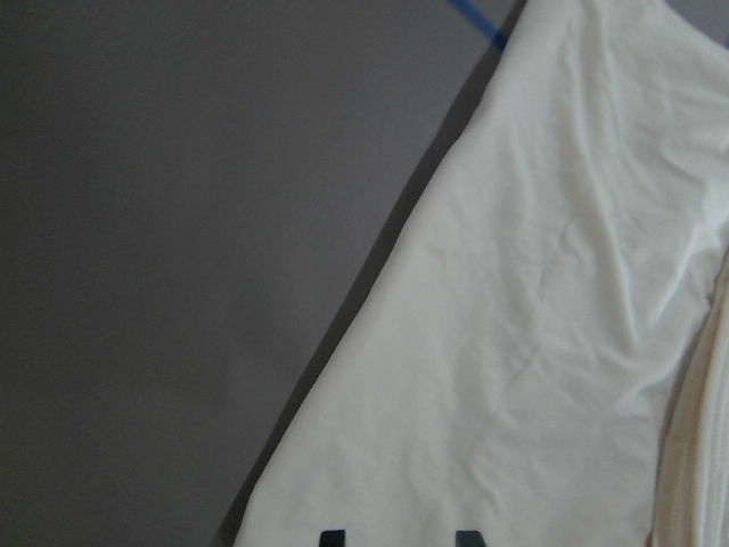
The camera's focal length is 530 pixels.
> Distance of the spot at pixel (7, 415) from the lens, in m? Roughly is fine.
Approximately 0.18 m.
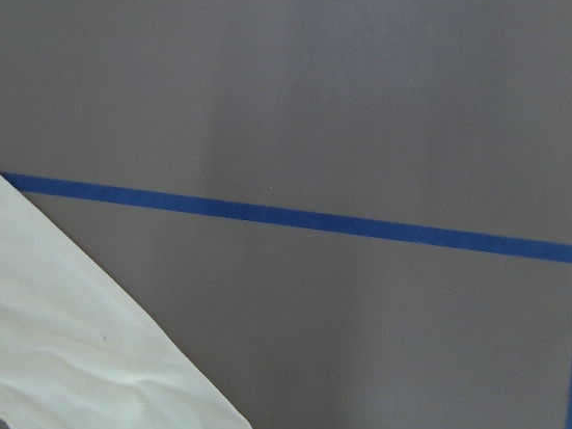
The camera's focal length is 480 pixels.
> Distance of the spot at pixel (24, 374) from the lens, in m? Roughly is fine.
Approximately 0.29 m.
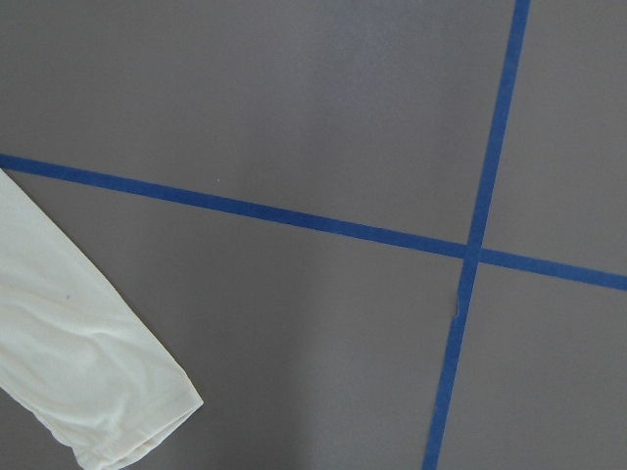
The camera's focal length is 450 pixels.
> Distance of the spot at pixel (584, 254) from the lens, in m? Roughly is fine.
Approximately 0.31 m.
